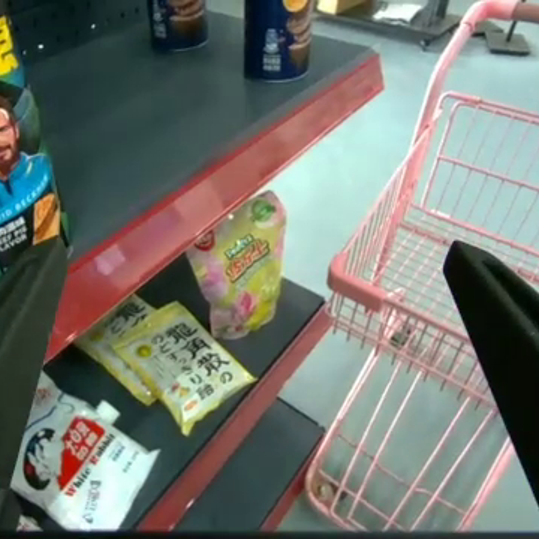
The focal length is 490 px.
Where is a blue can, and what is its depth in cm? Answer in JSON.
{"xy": [271, 68], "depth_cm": 47.1}
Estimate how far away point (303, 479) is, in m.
1.031
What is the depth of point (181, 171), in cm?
36.5
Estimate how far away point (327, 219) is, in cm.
175.2
